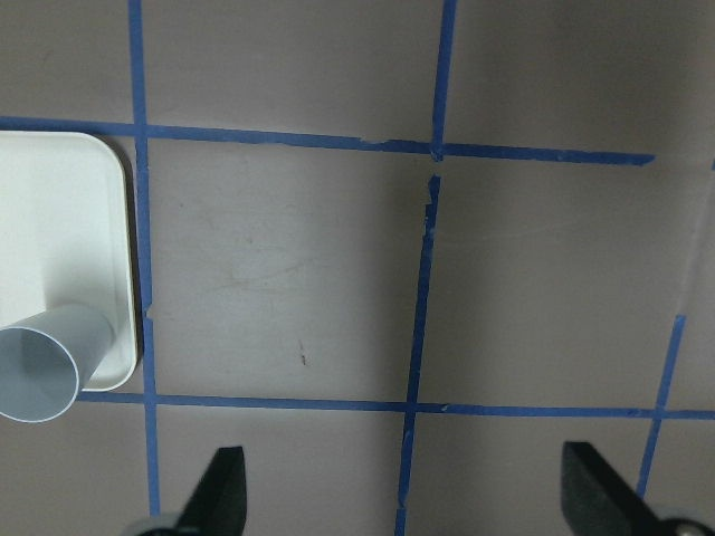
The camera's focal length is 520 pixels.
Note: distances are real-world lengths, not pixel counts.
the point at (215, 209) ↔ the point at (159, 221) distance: 0.05 meters
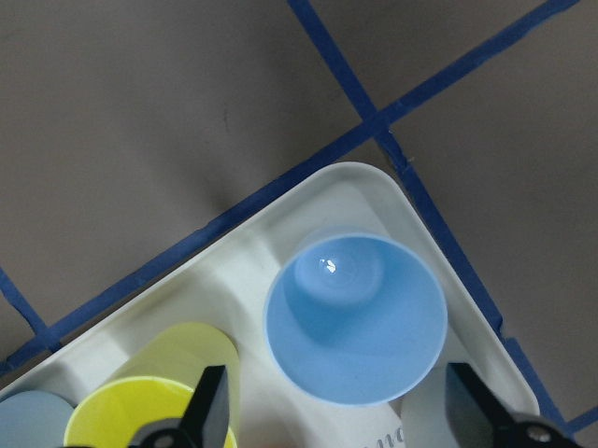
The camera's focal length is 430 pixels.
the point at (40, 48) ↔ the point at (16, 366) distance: 0.19 meters
